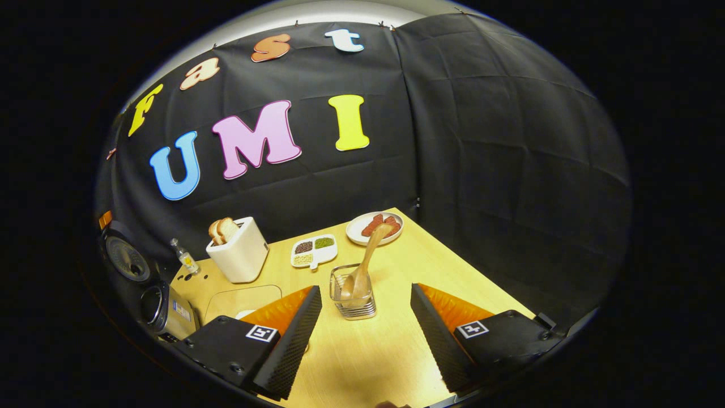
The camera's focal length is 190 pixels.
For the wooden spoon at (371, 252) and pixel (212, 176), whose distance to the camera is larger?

pixel (212, 176)

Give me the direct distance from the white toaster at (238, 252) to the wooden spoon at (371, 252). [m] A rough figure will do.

0.39 meters

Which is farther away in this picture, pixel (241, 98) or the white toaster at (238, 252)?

pixel (241, 98)

